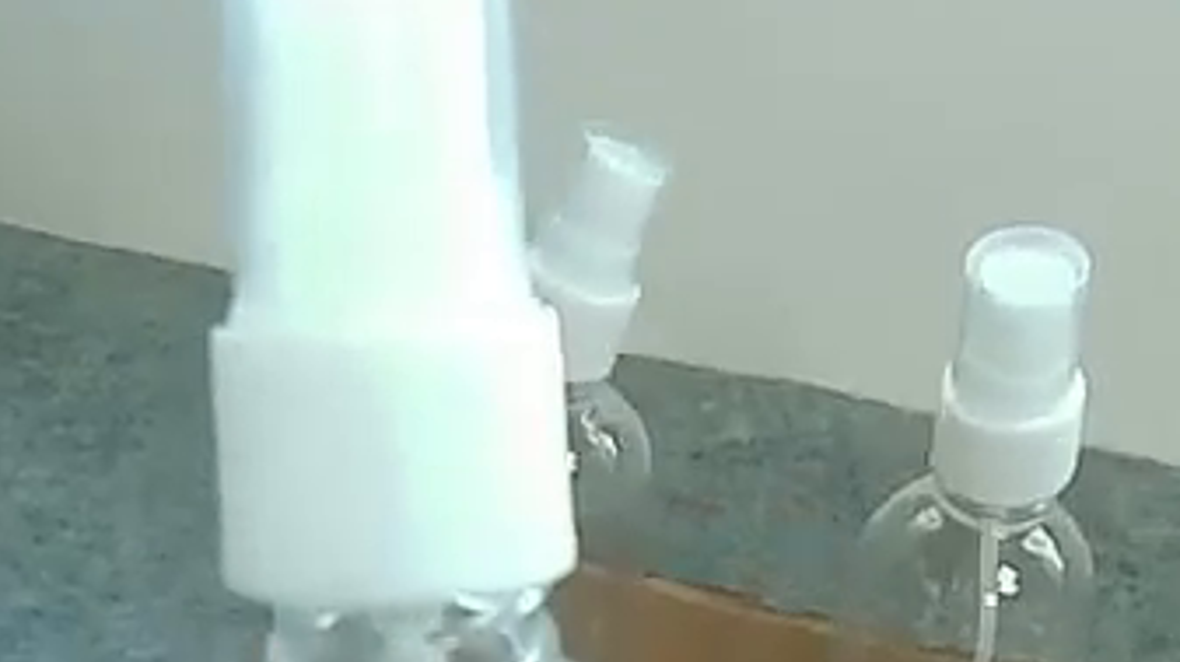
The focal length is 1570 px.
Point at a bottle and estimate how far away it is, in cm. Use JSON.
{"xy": [968, 625], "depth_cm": 26.9}
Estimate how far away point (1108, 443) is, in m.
0.451
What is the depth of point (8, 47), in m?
0.510
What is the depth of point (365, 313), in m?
0.093
